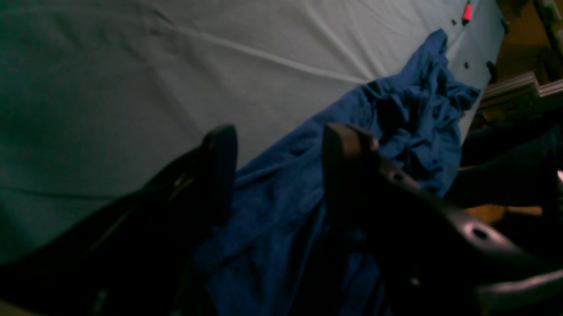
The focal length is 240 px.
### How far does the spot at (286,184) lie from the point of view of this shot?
24.4 centimetres

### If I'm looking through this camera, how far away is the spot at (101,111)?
18.1 centimetres

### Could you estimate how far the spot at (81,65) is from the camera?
17.8 centimetres

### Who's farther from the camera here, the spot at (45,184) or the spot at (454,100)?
the spot at (454,100)

